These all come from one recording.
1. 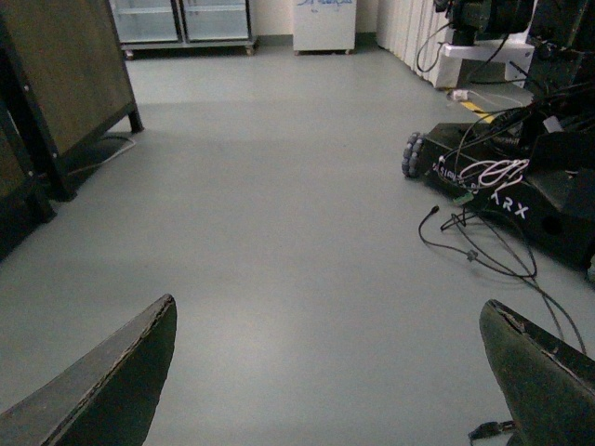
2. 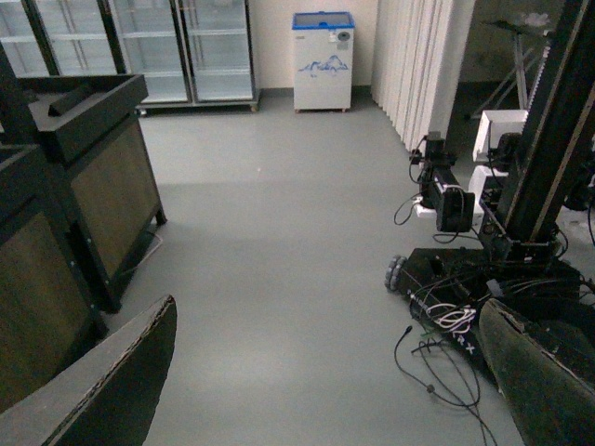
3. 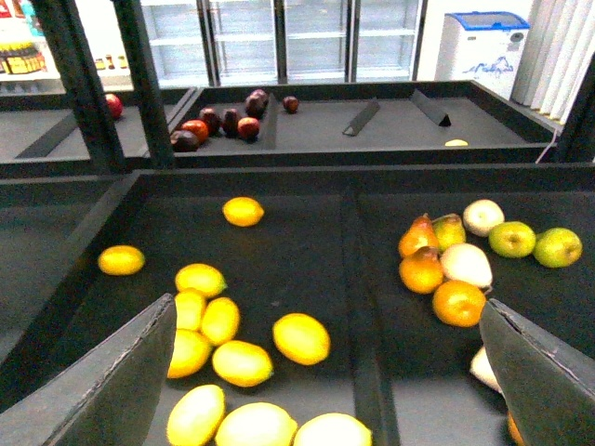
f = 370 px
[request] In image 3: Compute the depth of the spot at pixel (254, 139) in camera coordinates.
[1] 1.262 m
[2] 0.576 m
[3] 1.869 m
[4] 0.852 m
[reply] 1
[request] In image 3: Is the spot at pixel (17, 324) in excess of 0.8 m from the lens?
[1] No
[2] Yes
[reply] 1
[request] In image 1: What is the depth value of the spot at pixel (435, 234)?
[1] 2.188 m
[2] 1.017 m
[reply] 2
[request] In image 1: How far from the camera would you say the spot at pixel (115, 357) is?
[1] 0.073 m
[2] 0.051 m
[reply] 1
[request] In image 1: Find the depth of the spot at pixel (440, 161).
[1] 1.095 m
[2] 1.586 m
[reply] 1
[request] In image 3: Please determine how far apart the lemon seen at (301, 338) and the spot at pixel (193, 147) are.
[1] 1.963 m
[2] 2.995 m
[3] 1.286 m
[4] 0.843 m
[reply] 4
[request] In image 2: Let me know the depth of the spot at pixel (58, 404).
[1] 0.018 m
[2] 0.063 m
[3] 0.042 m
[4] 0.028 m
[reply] 2
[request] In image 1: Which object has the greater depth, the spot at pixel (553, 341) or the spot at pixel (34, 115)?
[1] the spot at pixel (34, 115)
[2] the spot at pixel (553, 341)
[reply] 1
